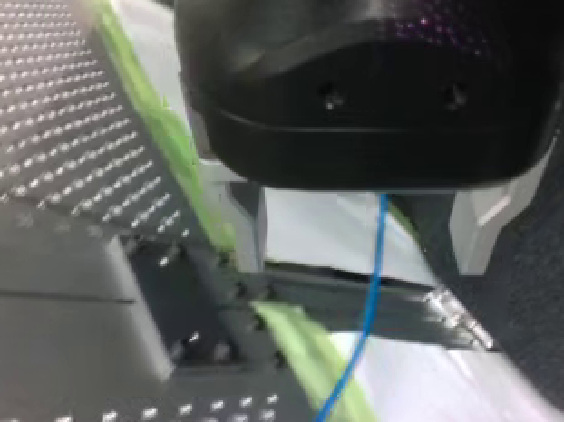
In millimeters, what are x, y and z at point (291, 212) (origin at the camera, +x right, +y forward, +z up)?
(9, 550, -2)

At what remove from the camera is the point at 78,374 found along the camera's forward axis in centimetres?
24.7

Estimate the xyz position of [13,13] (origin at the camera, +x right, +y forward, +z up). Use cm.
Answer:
(-23.9, 51.6, 17.6)

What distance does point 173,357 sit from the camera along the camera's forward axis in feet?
0.92

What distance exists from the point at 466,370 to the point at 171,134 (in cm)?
35.5

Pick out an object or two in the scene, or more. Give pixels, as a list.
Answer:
- blue cable [378, 270]

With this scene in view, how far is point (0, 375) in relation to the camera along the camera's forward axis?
225 mm

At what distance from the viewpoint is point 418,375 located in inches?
17.07

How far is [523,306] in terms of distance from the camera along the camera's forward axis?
0.58m

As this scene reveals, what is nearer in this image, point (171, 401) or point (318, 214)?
point (171, 401)

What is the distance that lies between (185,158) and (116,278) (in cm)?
20.1

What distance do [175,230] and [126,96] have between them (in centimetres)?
19.2

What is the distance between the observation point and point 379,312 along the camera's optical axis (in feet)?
1.67

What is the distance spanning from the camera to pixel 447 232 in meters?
0.66

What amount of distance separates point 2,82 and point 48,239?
0.16 metres

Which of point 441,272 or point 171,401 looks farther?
point 441,272

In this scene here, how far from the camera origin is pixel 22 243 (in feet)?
0.95
